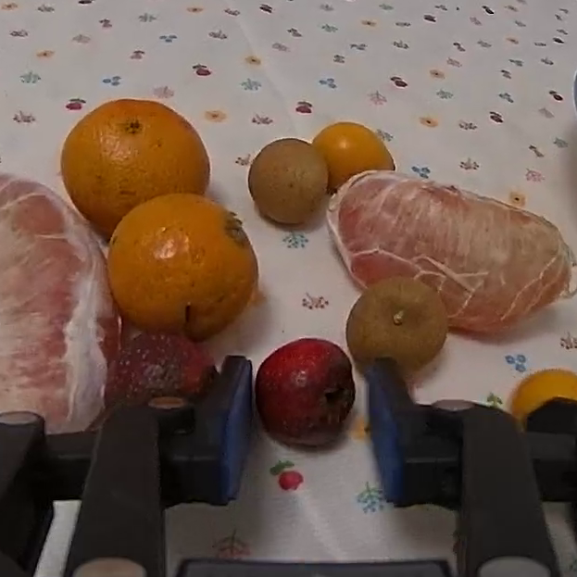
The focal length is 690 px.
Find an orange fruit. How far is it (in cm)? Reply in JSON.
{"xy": [131, 150], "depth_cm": 18.3}
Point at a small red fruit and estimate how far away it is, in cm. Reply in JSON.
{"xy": [307, 384], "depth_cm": 15.5}
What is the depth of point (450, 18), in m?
0.368
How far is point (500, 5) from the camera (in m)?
0.406
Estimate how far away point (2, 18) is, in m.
0.281
